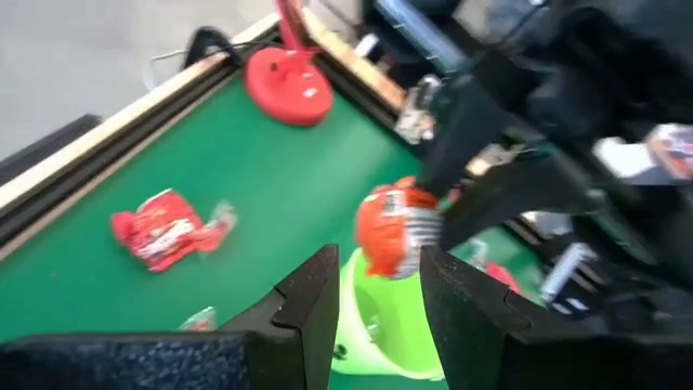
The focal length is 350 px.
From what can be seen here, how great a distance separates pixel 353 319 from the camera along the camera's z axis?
1.059 feet

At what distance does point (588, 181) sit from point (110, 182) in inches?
16.09

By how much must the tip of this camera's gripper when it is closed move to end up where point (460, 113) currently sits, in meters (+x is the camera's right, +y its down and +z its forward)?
(0.033, -0.052, 0.027)

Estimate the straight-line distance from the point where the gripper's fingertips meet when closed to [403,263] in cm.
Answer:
1.7

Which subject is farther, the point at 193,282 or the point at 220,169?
the point at 220,169

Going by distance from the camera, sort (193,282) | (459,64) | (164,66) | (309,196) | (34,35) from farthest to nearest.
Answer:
(164,66), (34,35), (309,196), (193,282), (459,64)

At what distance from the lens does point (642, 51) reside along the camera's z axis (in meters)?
0.106

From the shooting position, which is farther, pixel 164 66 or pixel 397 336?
pixel 164 66

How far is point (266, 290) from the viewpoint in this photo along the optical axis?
0.398m

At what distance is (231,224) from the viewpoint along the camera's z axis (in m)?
0.408

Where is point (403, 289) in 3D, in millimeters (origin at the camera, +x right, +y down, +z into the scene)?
(68, 116, 447)

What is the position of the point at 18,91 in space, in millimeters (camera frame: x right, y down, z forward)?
(-1079, -348, 1133)

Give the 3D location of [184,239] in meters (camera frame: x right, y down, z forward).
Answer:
(-0.173, 0.044, 0.366)

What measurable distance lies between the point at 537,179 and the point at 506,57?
4.8 cm

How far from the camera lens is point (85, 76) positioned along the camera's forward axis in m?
1.289

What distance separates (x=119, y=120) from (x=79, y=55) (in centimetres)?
128.7

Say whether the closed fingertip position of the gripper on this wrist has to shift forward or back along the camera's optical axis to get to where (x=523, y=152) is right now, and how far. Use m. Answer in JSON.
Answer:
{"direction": "forward", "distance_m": 0.039}

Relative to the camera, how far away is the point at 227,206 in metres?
0.420

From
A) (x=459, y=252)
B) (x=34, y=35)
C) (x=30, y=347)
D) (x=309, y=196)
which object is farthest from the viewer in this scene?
(x=34, y=35)

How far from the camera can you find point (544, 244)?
0.776m

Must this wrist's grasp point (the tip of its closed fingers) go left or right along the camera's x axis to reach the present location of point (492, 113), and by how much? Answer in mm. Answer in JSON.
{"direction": "right", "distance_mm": 44}

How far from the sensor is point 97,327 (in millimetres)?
297

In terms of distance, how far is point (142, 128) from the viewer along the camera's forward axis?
39.6cm

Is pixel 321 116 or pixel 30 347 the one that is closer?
pixel 30 347

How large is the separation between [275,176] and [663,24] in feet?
1.431

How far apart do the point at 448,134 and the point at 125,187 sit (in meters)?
0.356

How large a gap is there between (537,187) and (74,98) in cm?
154.7
